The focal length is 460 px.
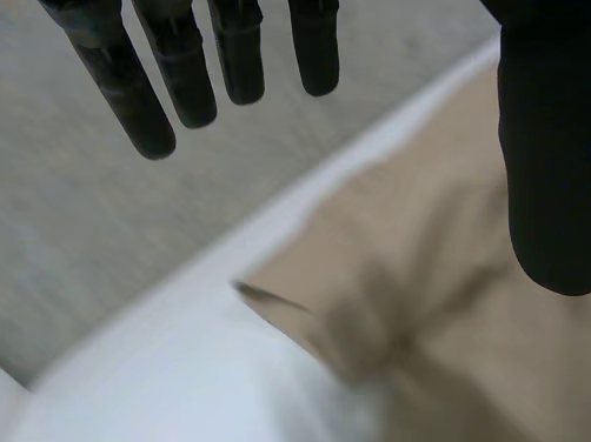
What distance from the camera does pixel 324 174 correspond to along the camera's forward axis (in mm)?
692

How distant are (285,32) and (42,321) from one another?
21.61 inches

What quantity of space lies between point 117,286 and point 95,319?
0.058 meters

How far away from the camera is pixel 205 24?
65.8cm

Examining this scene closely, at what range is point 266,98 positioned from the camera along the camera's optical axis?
70.0cm

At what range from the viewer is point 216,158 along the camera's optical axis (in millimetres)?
697

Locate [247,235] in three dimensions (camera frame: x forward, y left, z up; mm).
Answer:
(664, 67, -21)

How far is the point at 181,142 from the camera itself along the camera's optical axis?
2.228 feet

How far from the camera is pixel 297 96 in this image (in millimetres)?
713

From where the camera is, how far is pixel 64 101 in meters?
0.627

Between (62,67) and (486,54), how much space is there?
2.093 ft

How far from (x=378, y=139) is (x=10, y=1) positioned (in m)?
0.510

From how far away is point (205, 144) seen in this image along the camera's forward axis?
2.258 feet

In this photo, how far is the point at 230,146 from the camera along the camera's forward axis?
699mm

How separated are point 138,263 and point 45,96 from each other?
0.841 ft

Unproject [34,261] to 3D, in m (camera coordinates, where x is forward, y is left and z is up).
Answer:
(0.657, 0.362, -0.057)

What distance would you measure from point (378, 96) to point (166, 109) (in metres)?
0.331

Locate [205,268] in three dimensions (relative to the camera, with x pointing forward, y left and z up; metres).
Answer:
(0.649, 0.125, -0.067)
